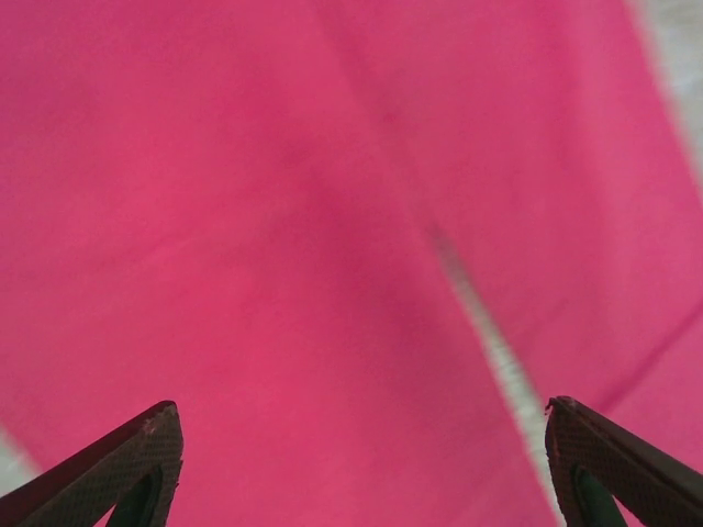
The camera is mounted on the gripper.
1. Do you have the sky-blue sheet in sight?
no
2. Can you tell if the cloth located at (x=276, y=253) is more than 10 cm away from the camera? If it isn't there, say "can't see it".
yes
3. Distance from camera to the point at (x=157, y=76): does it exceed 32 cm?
no
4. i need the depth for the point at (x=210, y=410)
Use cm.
21.0 cm
